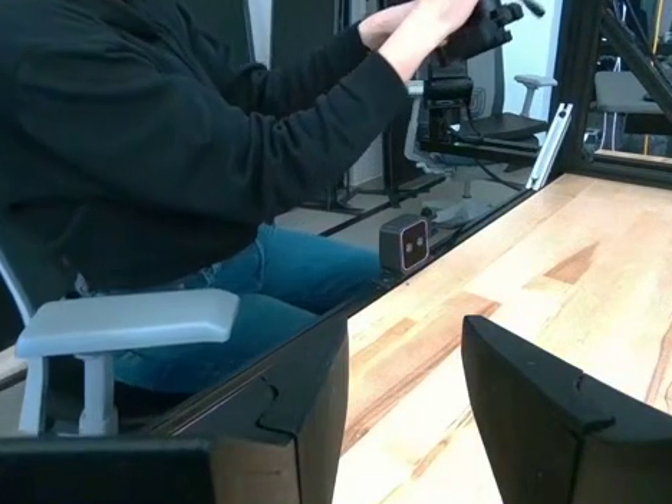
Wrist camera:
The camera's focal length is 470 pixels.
sensor-to-spot at <399, 270> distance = 44.8 centimetres.
depth at the spot at <536, 379> = 7.0 centimetres.
the spot at <310, 343> range from camera = 8.7 centimetres.
nearer item, the spot at <397, 206> vs the spot at <455, 260> = The spot at <455, 260>.
depth of the spot at <309, 167> = 50.5 centimetres.
